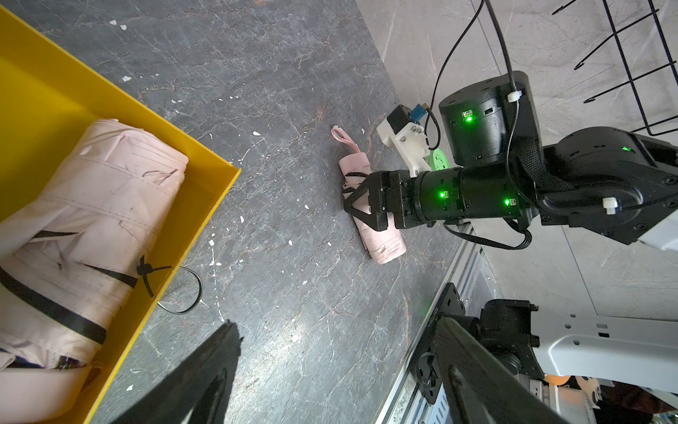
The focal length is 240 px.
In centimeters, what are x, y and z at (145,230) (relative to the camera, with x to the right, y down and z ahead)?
(-13.7, 1.8, 16.9)

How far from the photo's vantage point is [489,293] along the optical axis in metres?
0.61

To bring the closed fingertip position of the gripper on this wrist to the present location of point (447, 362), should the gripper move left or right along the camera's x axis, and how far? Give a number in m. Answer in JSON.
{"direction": "right", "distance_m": 0.040}

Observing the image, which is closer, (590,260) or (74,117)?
(74,117)

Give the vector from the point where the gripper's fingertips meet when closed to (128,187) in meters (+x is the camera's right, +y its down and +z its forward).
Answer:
(-0.144, -0.060, 0.067)

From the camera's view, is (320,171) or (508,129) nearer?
(508,129)

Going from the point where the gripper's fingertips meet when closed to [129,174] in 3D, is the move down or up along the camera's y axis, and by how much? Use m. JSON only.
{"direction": "up", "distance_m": 0.069}

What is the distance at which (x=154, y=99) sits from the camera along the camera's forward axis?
0.23 m

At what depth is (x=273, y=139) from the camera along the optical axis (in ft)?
1.01

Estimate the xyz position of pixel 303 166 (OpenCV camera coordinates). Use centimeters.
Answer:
(-4.8, -4.7, 32.7)

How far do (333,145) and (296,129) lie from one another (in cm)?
6.8

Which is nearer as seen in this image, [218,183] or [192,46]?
[218,183]

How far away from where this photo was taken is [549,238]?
0.55 metres

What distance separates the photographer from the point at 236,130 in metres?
0.28

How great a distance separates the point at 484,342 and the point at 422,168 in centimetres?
24.7

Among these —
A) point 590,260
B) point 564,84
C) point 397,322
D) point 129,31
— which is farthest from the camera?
point 590,260

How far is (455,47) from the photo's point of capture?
0.51m

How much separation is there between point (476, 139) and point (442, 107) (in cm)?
3.9

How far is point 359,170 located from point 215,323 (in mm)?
252

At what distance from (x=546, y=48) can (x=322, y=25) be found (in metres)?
0.42

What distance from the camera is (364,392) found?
302 mm

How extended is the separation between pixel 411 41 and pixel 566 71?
30.9 centimetres

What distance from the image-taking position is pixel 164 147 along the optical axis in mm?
186

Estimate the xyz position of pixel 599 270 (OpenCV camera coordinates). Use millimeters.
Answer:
(572, 140, 518)

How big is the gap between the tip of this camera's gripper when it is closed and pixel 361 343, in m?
0.26

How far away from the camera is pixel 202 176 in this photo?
22.7cm

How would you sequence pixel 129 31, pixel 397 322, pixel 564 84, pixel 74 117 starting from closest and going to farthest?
1. pixel 74 117
2. pixel 129 31
3. pixel 397 322
4. pixel 564 84
